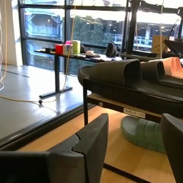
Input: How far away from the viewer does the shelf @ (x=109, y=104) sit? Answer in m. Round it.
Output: 0.27m
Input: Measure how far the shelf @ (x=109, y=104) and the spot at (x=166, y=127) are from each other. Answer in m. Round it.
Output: 0.18m
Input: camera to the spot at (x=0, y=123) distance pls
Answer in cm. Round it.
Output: 215cm
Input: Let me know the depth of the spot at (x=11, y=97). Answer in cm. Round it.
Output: 290cm
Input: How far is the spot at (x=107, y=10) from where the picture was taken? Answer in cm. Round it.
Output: 337cm
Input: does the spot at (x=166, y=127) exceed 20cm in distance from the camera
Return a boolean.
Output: false
